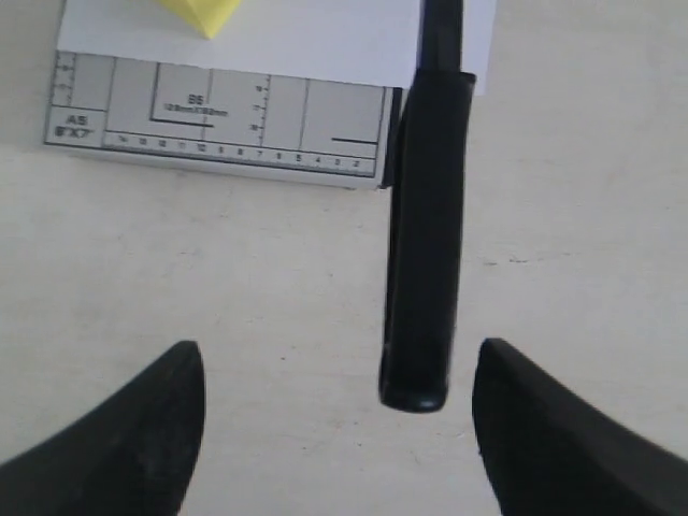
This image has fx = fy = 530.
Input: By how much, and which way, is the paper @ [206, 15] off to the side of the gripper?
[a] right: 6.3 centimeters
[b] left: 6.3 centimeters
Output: [b] left: 6.3 centimeters
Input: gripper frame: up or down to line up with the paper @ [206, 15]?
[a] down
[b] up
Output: [b] up
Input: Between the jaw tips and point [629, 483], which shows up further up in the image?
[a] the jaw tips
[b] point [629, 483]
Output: [a] the jaw tips
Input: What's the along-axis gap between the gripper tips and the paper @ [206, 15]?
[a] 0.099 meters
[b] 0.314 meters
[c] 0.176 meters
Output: [c] 0.176 meters
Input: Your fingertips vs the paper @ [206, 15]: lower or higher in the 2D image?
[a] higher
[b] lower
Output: [b] lower
